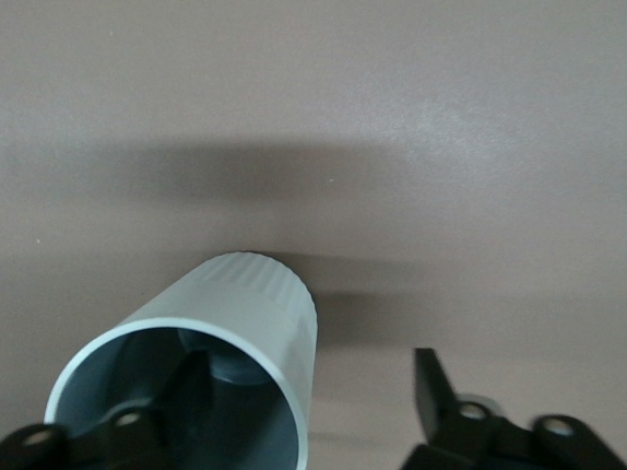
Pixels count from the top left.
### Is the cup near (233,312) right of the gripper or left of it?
Left

